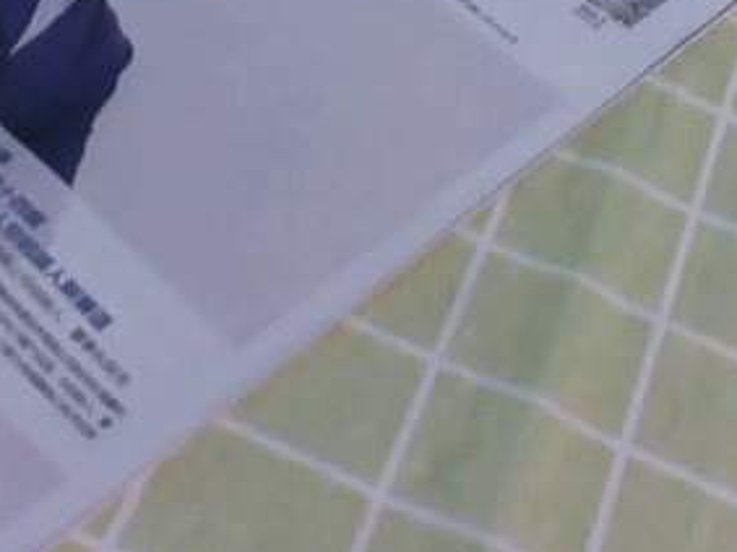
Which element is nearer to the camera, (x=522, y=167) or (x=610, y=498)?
(x=610, y=498)

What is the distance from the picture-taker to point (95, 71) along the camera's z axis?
406 millimetres

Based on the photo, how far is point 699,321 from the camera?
41.4 centimetres

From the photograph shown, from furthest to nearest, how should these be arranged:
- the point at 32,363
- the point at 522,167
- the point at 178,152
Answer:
1. the point at 522,167
2. the point at 178,152
3. the point at 32,363

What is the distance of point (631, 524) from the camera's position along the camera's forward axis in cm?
37.3

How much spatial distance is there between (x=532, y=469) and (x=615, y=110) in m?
0.123

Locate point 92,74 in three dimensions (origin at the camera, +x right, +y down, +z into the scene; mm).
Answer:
(-72, -53, 406)

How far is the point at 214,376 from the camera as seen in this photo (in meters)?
0.365

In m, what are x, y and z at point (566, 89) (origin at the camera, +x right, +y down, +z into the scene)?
(0.056, -0.053, 0.449)

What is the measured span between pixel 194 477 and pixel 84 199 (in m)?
0.078

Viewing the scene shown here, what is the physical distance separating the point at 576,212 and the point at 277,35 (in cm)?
9.4

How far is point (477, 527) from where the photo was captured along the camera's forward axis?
1.188ft

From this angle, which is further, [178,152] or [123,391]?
[178,152]

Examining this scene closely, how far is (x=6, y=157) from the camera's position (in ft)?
1.258

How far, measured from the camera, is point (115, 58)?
411 millimetres

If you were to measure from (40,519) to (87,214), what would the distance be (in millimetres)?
81

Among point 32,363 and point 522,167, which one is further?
point 522,167

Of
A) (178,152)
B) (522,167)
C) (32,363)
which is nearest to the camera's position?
(32,363)

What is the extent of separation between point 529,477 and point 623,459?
0.083 feet

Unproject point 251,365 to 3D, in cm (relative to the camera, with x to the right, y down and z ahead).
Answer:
(-2.7, 2.1, 36.9)

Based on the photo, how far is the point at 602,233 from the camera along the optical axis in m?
0.423

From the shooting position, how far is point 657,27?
474mm

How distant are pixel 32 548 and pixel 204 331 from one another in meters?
0.068
